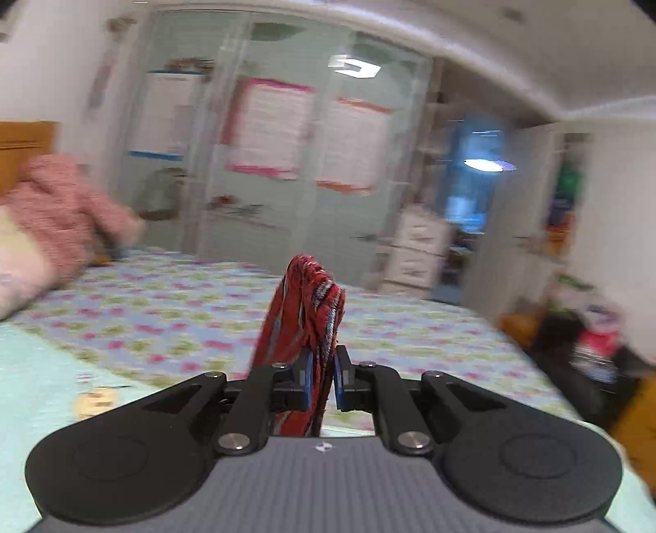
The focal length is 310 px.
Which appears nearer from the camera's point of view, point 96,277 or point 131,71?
point 96,277

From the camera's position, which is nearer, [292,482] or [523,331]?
[292,482]

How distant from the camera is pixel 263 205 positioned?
1861 mm

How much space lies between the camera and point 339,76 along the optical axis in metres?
1.617

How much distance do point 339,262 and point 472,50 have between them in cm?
184.5

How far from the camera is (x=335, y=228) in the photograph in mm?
1947

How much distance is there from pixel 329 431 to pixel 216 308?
1.541ft

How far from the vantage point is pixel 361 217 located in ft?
6.365

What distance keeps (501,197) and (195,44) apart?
2785 mm

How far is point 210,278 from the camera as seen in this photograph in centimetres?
96.7

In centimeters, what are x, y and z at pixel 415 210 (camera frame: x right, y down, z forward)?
(61.5, -45.9, 190.5)

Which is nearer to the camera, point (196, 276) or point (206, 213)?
point (196, 276)

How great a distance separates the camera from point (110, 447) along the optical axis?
0.049m

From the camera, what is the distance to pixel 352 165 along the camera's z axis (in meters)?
1.824

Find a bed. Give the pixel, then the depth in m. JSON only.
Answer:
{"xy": [172, 311], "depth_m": 0.723}

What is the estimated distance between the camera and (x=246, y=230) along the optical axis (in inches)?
75.02

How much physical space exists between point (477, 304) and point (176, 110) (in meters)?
2.903

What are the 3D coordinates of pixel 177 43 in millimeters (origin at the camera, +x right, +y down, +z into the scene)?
(-966, -1596, 1437)
